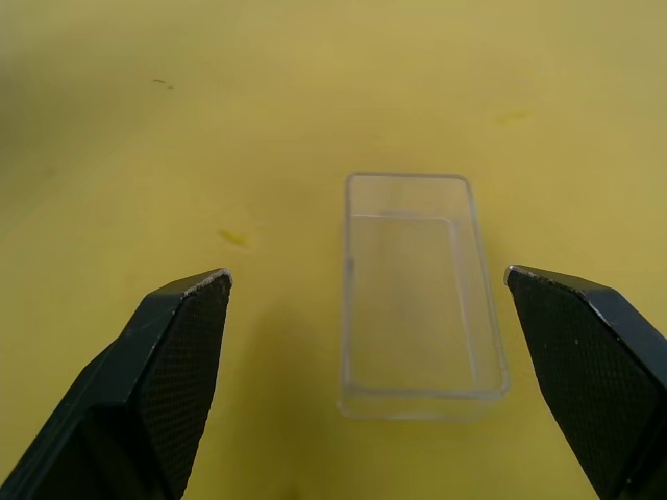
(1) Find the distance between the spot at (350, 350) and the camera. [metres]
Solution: 0.113
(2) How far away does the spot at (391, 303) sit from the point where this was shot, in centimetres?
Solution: 12.3
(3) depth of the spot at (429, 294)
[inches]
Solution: 4.9
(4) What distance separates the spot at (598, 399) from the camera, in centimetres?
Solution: 6.8
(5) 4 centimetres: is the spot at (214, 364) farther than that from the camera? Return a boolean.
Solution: true
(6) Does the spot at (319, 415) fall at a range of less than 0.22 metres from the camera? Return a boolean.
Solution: true
